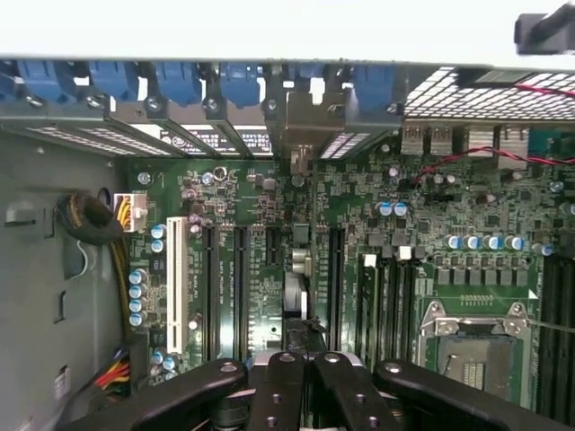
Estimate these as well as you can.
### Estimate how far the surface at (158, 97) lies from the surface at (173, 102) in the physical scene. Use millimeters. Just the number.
5

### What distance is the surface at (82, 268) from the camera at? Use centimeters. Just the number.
19.2

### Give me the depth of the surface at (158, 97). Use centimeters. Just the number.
12.0

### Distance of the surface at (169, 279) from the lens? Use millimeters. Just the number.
220

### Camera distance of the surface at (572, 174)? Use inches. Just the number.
9.1

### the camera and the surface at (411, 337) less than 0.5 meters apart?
yes

